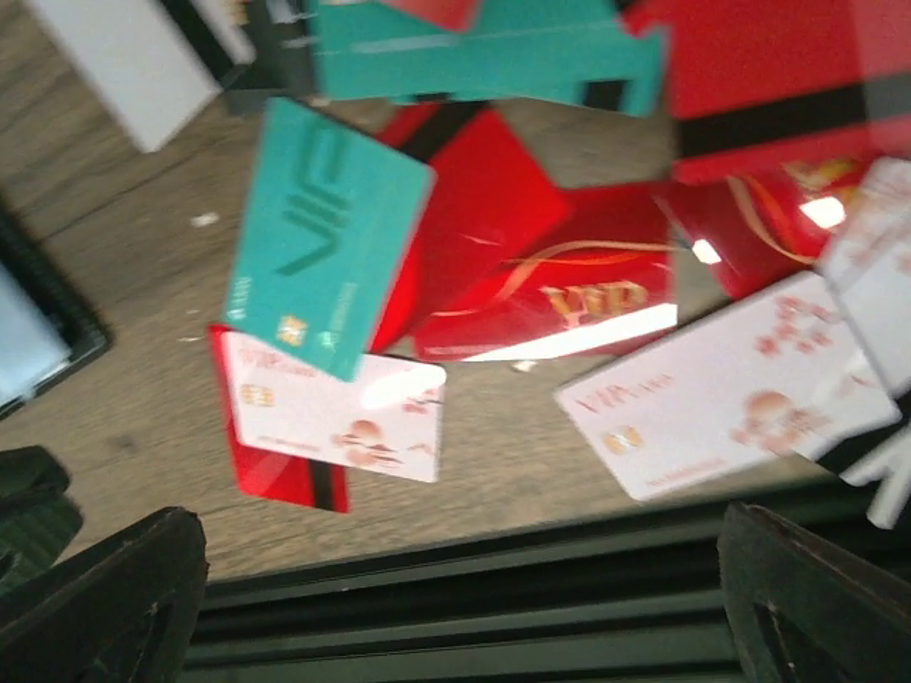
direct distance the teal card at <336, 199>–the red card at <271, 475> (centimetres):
13.0
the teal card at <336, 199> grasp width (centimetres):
5.5
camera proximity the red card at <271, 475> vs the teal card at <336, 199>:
teal card
